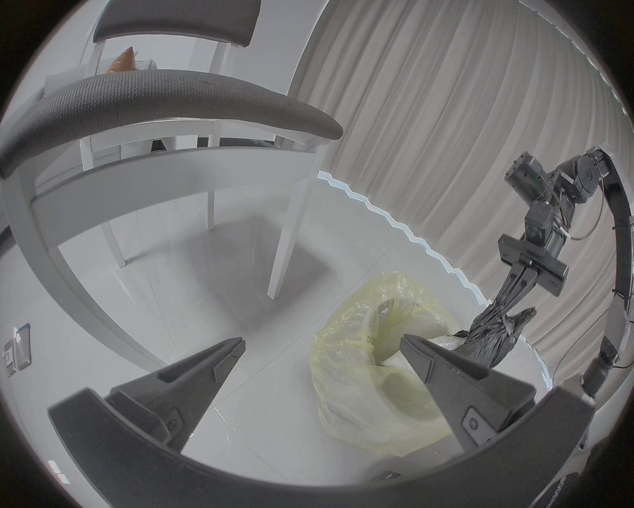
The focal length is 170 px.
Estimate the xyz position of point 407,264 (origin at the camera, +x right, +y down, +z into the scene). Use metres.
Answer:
(0.514, 0.053, 0.915)

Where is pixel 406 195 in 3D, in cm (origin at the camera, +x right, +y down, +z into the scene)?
(69.2, -46.0, 120.3)

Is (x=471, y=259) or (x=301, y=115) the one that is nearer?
(x=301, y=115)

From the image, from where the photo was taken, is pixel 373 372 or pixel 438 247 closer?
pixel 373 372

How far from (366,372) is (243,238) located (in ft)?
1.934

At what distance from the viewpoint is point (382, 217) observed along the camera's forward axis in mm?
1331

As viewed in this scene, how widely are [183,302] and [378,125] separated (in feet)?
5.352

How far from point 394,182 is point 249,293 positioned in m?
1.300

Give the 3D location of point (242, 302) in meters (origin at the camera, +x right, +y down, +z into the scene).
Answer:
(-0.208, 0.131, 0.440)

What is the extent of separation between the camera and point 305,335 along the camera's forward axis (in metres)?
0.434

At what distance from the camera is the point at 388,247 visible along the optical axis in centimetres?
97.4

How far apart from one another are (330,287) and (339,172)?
4.104 ft

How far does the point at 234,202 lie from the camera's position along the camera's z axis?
768 mm

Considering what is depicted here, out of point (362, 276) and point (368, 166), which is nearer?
point (362, 276)

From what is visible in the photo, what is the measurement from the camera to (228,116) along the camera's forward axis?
9.5 centimetres

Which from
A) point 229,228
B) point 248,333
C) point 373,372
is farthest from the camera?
point 229,228

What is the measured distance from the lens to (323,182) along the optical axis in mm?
1468

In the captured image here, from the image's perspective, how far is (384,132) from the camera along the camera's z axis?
43.43 inches

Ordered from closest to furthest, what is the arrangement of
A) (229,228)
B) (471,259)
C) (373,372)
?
(373,372), (229,228), (471,259)

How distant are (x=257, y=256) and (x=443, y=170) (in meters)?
1.326

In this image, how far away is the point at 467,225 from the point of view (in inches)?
38.01

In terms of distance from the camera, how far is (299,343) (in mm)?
414

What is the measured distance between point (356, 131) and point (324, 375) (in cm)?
162.2
